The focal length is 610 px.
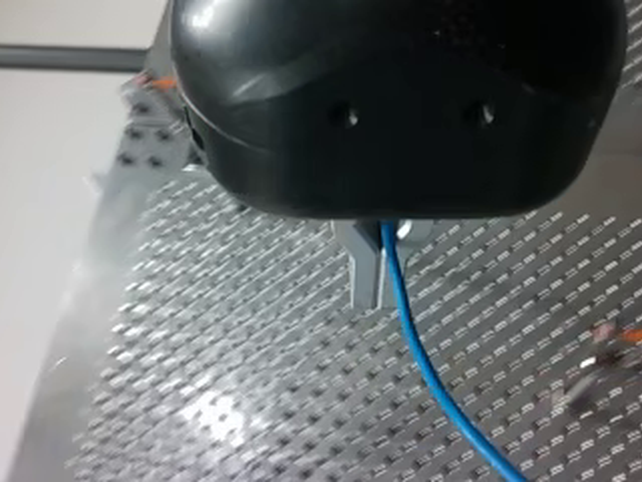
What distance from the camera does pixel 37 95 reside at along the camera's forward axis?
0.674m

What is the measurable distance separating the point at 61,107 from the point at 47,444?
359 mm

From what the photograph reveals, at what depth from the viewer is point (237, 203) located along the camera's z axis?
550 millimetres

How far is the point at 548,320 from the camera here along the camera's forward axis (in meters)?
0.461

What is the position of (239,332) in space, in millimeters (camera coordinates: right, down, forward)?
(-66, 74, 494)

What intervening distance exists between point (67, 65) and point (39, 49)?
3.9 centimetres

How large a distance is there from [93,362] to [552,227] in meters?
0.390

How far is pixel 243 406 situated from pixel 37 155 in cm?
35.5

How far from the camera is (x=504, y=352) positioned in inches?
17.89

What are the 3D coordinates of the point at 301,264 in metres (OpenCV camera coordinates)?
(-0.016, 0.019, 0.512)

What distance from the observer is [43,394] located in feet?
1.622

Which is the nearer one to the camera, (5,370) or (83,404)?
(83,404)

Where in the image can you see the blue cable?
(428, 372)

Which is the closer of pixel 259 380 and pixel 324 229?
pixel 259 380

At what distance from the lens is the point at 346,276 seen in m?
0.501

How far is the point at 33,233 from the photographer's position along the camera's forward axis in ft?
1.908

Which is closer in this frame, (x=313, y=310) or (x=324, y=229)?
(x=313, y=310)

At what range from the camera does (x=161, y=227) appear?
1.800 ft
